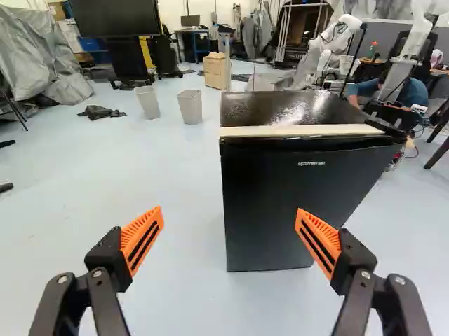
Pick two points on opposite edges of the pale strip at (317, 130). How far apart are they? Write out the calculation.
True size ≈ 42.2 cm
Edges: (219, 132), (377, 129)
Size in pixels = sqrt((377 - 219)^2 + (132 - 129)^2) = 158 px
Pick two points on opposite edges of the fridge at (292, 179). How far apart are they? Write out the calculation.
True size ≈ 45.8 cm
Edges: (222, 182), (379, 177)
Size in pixels = sqrt((379 - 222)^2 + (182 - 177)^2) = 157 px
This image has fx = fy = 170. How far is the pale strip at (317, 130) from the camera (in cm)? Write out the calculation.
Distance = focal length * true size / size in pixels = 170 * 42.2 / 158 = 45.4 cm
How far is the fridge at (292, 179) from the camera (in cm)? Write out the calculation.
Distance = focal length * true size / size in pixels = 170 * 45.8 / 157 = 49.6 cm
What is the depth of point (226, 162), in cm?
43.4
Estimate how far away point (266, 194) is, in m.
0.513
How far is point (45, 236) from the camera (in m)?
1.060
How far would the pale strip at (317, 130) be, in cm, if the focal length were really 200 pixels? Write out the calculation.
Distance = focal length * true size / size in pixels = 200 * 42.2 / 158 = 53.4 cm
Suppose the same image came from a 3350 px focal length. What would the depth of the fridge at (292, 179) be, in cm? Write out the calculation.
Distance = focal length * true size / size in pixels = 3350 * 45.8 / 157 = 977.3 cm
